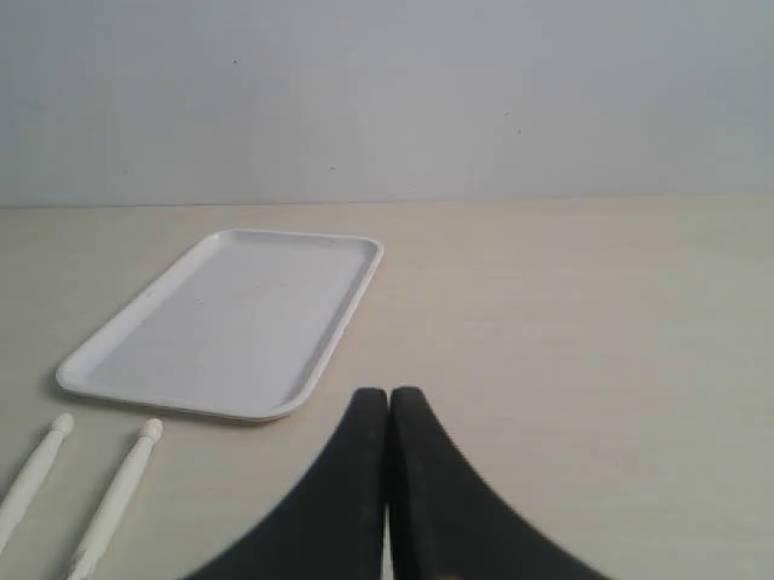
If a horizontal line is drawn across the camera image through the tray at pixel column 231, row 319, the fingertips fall below it.
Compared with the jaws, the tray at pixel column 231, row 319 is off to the left.
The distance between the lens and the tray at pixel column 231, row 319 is 49.5 cm.
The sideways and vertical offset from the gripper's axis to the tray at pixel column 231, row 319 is 12.3 cm to the left and 14.1 cm down.
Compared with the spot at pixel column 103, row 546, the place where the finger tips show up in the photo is higher.
